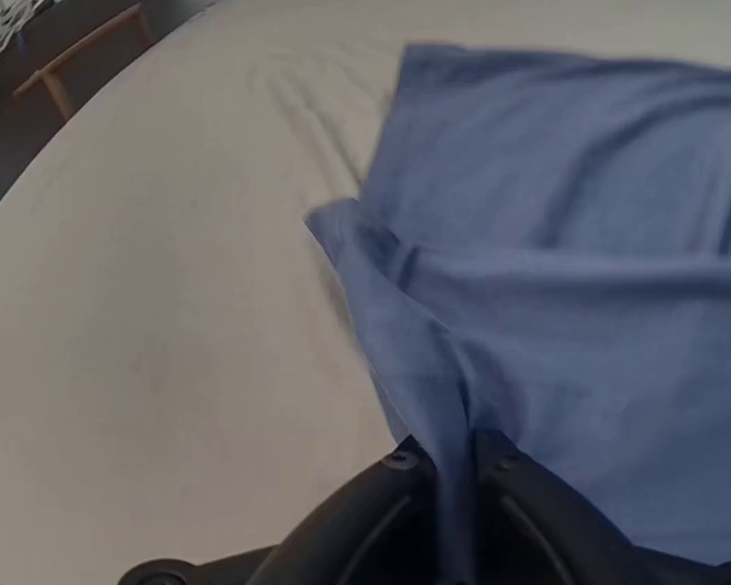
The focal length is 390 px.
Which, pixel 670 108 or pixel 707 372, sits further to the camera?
pixel 670 108

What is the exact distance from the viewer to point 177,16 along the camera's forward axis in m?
1.15

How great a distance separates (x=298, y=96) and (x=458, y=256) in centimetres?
23.9

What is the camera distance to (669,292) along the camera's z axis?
132 millimetres

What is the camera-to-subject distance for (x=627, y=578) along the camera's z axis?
0.04 m

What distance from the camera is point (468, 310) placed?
158 millimetres

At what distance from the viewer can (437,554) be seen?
0.276 feet

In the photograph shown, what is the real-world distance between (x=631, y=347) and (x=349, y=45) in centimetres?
40.3

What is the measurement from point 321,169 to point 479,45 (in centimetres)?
21.5

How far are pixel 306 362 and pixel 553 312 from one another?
0.11 meters

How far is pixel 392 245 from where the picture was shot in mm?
188

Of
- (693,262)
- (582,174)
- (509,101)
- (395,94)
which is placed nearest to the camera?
(693,262)

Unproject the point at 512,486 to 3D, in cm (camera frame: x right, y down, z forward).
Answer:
(2.9, 4.2, 7.3)

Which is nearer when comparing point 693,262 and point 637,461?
point 637,461

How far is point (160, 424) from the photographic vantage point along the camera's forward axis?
172 millimetres

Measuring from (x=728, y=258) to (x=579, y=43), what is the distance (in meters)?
0.28

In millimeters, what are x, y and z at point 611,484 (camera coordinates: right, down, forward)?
(80, 69, 106)

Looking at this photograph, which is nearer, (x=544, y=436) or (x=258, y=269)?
(x=544, y=436)

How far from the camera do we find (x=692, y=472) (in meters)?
0.10

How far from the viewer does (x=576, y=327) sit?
14.0cm

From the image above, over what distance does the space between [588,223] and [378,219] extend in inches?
4.24

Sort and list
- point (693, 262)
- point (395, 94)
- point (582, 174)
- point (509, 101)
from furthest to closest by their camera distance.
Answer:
1. point (395, 94)
2. point (509, 101)
3. point (582, 174)
4. point (693, 262)

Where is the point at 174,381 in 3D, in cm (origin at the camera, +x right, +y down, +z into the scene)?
(-9.7, 4.4, 18.3)
